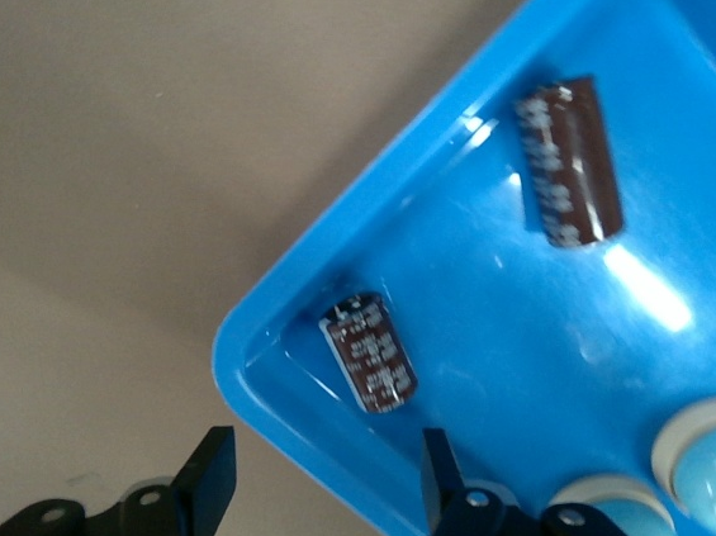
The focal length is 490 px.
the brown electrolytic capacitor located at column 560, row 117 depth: 17.5 cm.
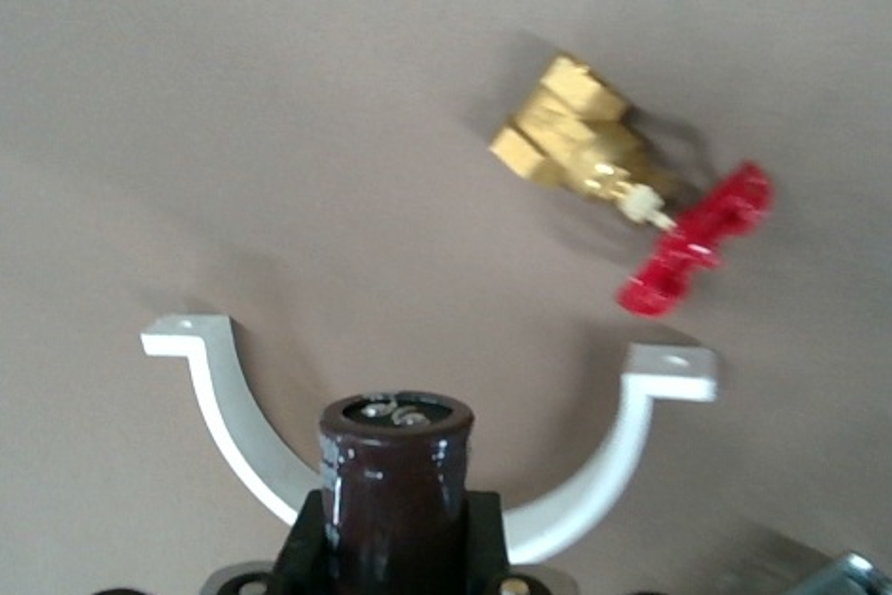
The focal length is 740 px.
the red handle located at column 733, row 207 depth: 18.6 cm.
